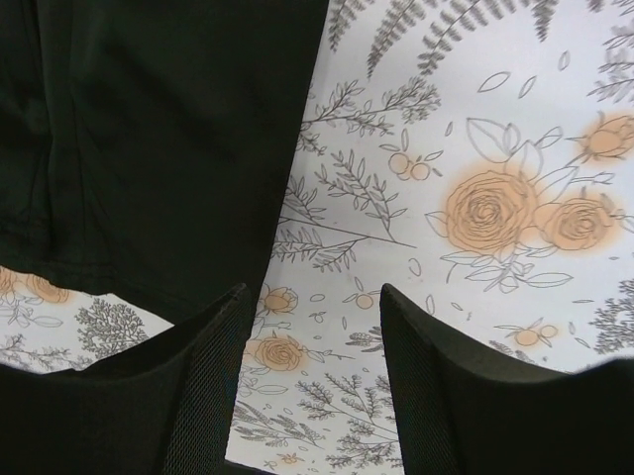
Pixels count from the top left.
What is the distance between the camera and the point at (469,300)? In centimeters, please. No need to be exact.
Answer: 20 cm
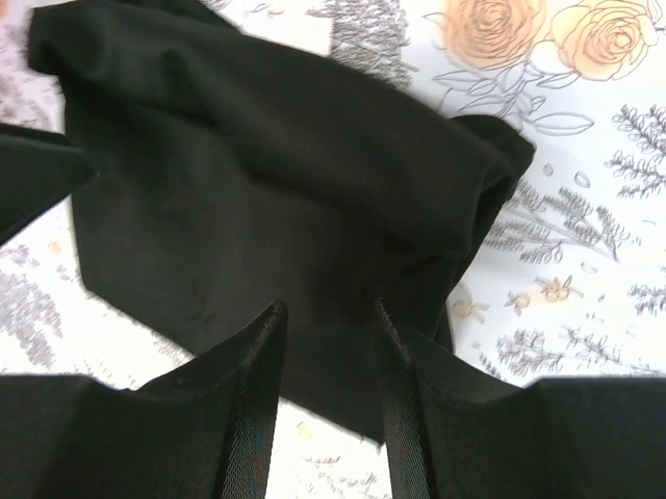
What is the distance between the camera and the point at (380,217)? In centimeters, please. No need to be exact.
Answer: 14 cm
